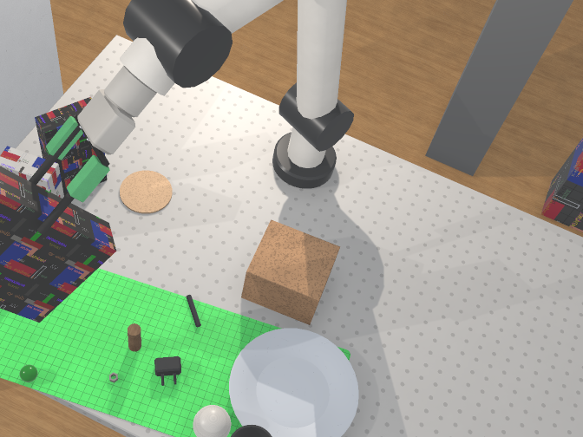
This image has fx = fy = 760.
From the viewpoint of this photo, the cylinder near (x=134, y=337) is 3.8 ft away.
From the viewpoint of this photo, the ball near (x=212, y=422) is 3.7 ft away.
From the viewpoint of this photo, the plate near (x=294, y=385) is 4.0 ft away.
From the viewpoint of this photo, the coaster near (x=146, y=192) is 4.5 ft away.
